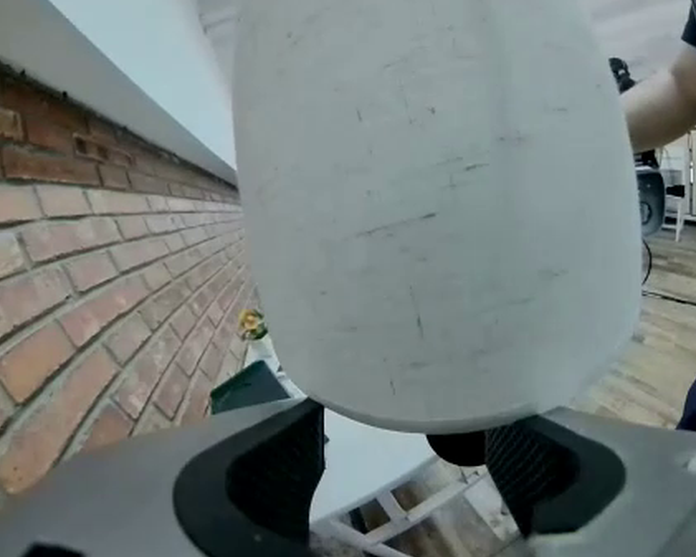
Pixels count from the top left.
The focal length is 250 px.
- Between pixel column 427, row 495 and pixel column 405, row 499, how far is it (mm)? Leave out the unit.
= 89
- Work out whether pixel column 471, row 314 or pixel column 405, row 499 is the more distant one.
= pixel column 405, row 499
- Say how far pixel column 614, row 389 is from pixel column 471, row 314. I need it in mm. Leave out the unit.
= 1447
